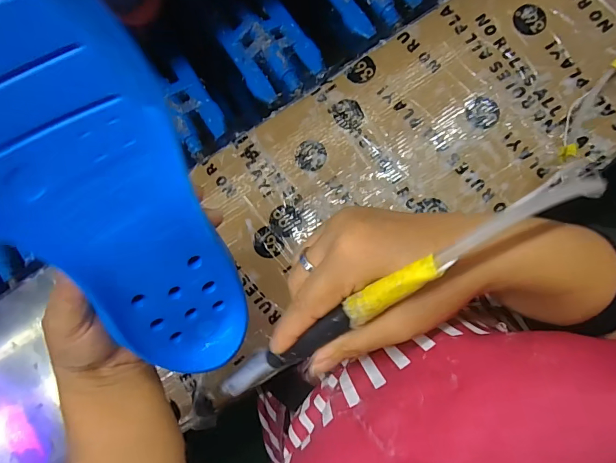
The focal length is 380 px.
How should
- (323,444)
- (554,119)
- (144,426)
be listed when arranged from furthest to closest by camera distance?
(554,119) → (144,426) → (323,444)

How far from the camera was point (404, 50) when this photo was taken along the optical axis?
413mm

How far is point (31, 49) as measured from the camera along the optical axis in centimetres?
15.1

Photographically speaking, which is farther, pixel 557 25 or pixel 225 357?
pixel 557 25

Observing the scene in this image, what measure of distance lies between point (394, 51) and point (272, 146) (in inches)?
6.56

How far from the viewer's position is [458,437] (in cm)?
15.7

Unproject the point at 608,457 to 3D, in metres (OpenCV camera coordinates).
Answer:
(0.101, 0.076, 0.131)

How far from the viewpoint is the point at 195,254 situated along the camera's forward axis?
0.239 meters

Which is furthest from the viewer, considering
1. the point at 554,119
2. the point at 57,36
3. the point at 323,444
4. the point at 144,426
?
the point at 554,119

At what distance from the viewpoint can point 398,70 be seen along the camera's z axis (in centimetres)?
41.1

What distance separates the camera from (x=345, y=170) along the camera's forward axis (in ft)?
1.337

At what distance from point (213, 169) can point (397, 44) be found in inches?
9.50

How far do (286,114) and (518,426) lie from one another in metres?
0.352

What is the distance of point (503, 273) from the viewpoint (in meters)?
0.190

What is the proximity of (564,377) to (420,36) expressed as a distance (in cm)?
36.9

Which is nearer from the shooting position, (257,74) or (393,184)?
(393,184)

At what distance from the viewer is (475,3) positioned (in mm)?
409

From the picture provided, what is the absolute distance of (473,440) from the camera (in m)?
0.153

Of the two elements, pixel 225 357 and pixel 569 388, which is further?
pixel 225 357

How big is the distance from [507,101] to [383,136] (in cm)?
13.0

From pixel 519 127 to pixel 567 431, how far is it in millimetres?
330

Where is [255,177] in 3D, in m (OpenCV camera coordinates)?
(-0.057, -0.058, 0.416)

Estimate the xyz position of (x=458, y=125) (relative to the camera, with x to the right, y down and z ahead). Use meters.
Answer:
(0.156, -0.109, 0.398)
